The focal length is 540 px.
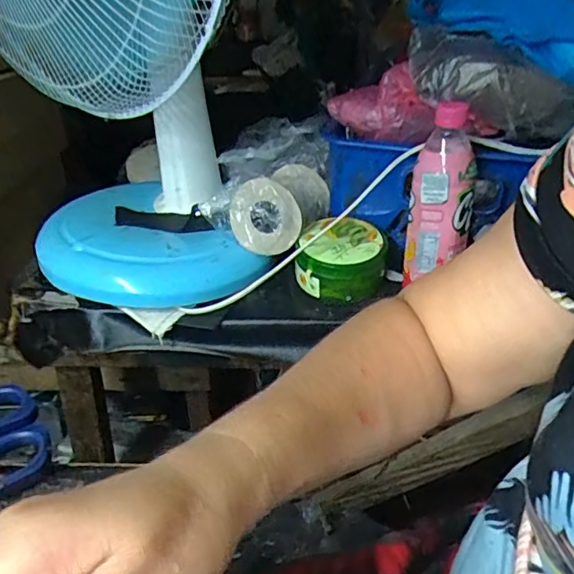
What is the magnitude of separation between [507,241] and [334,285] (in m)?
0.316

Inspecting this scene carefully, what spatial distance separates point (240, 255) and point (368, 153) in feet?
0.601

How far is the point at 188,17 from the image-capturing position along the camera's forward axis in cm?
42.4

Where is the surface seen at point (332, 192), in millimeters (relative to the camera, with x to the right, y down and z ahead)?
(56, -115, 653)

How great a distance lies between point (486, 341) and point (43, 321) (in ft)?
1.619

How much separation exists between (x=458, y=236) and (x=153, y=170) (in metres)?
0.648

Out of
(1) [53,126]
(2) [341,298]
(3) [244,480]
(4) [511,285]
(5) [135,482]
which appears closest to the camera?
(5) [135,482]

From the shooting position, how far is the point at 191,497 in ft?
0.580

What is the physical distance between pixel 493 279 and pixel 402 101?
37.9cm

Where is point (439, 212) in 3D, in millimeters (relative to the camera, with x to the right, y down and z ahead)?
(151, -74, 534)

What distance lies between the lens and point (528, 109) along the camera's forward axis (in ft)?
1.809

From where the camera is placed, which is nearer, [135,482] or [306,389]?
[135,482]

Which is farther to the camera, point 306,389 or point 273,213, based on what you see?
point 273,213

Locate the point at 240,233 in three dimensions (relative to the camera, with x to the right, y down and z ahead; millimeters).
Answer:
(-54, -62, 625)

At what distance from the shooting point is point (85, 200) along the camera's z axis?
28.02 inches

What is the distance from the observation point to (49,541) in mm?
149

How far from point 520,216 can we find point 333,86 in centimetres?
102.7

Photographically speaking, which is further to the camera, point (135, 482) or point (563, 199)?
point (563, 199)

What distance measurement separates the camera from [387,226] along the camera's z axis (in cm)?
65.0

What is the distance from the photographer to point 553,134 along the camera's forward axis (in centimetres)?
57.0

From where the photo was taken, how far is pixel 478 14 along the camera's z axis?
55.4cm

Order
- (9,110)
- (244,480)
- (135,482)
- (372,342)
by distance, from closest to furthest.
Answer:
(135,482) < (244,480) < (372,342) < (9,110)

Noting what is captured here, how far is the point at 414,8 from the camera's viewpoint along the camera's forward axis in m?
0.645
